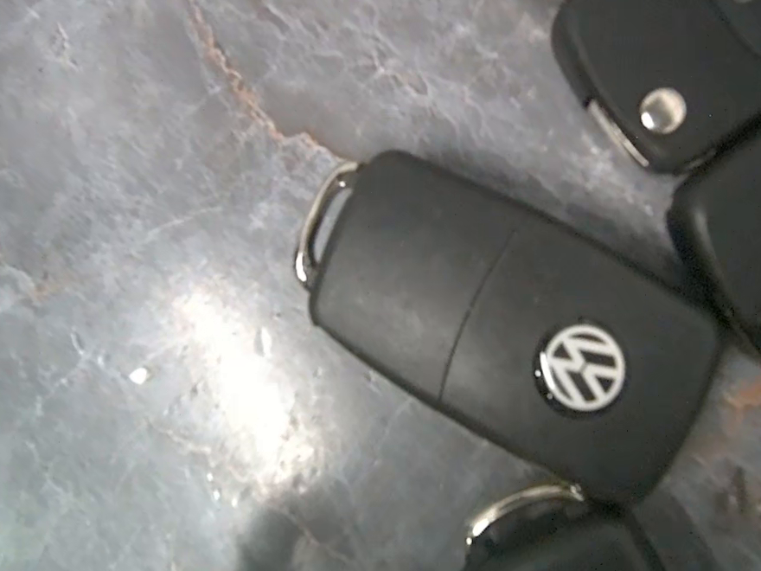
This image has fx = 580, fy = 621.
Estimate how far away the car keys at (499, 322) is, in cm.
8.2
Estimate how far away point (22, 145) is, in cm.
11.9
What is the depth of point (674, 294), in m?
0.09
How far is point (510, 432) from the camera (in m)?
0.09
